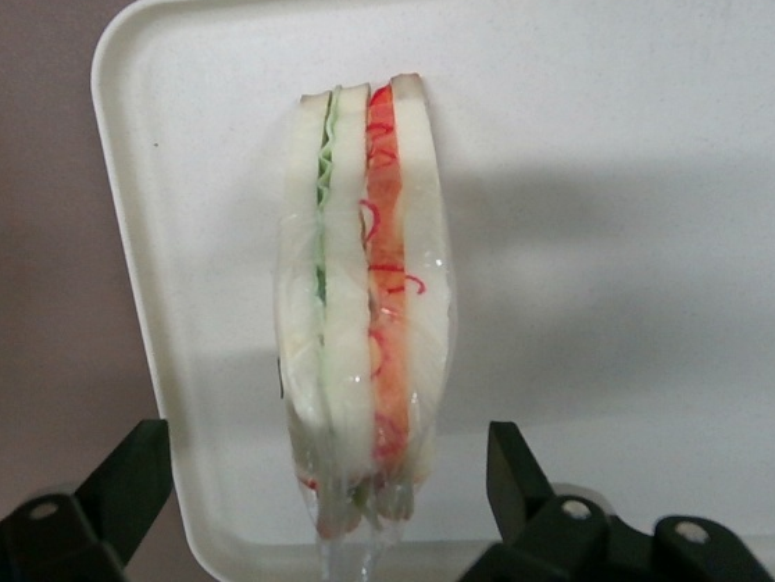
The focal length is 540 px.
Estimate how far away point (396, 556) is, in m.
0.26
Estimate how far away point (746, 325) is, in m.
0.22
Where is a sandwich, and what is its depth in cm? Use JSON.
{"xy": [367, 303], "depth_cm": 15.3}
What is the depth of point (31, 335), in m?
0.25
